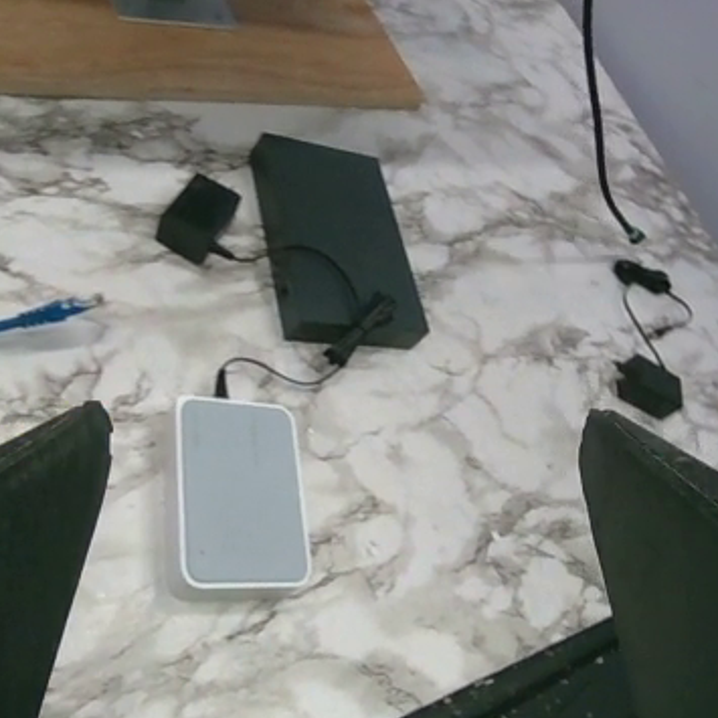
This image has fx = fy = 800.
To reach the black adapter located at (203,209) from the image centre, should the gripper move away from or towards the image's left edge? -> Towards
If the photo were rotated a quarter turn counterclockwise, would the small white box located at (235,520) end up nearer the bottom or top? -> Bottom
